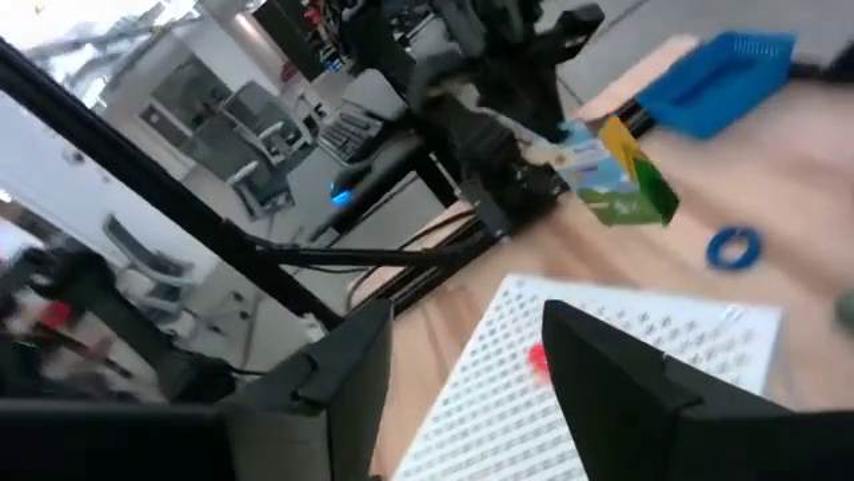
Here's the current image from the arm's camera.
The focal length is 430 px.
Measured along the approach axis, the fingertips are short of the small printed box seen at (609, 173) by 254 mm.
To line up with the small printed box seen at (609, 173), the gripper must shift right.
